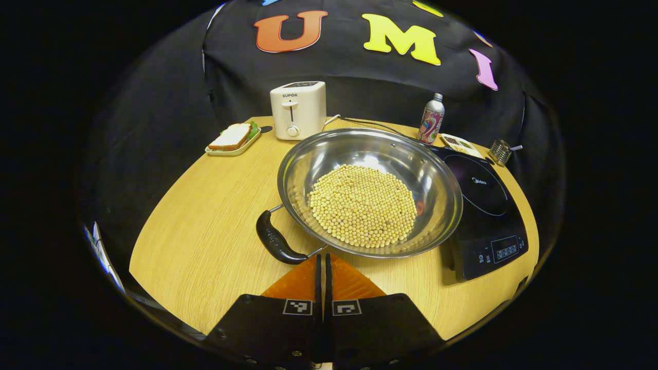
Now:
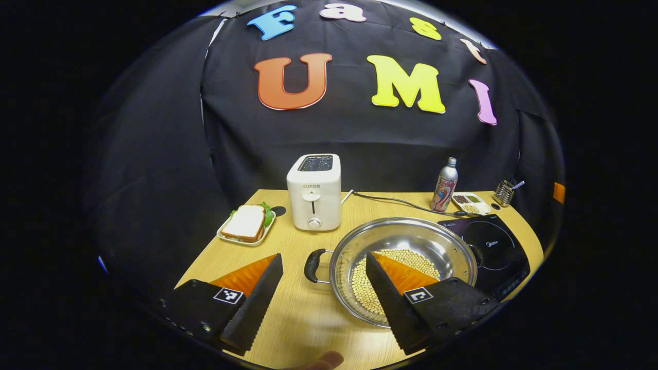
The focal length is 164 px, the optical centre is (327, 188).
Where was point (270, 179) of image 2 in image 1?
[263, 110]
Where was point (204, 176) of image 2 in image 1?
[202, 112]
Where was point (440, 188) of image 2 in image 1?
[425, 119]
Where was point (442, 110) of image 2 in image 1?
[437, 62]
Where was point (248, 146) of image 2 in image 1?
[244, 83]
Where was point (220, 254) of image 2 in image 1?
[204, 166]
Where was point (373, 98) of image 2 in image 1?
[365, 44]
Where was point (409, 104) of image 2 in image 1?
[402, 52]
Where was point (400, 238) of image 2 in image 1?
[372, 153]
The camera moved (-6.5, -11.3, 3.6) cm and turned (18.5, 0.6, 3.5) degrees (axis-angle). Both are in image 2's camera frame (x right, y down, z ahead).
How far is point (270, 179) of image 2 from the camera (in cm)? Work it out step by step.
Match in image 1: (263, 110)
Lens distortion: too large to triangulate
Depth by eye ≈ 65.6 cm
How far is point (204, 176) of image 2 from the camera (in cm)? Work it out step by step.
Match in image 1: (202, 112)
Lens distortion: too large to triangulate
Depth by eye ≈ 52.9 cm
